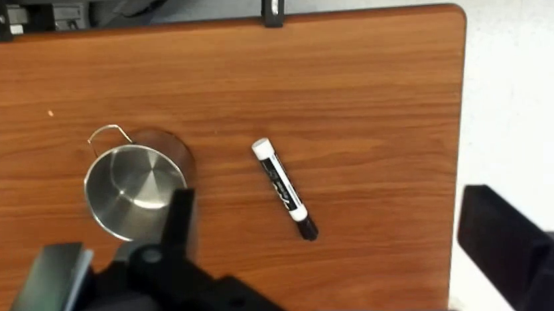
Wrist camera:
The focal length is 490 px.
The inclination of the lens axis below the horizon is 72 deg.
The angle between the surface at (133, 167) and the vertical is 82 deg.
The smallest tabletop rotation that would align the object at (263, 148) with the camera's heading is 24 deg.
